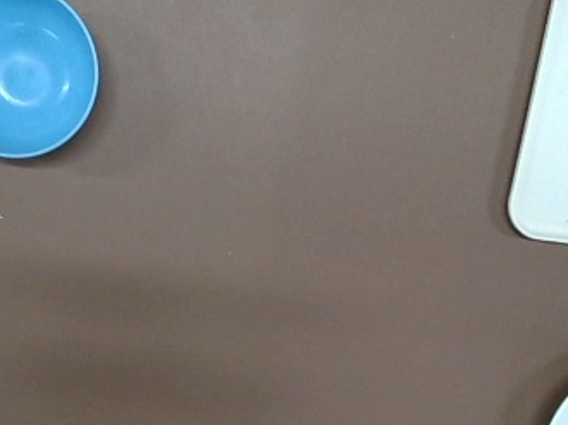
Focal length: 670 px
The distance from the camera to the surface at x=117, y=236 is 58.9 centimetres.
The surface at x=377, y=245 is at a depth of 63.0 centimetres.
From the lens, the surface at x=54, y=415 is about 59.9 centimetres away.
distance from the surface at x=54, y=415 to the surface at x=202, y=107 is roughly 31.8 centimetres
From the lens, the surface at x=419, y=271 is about 64.0 centimetres away.
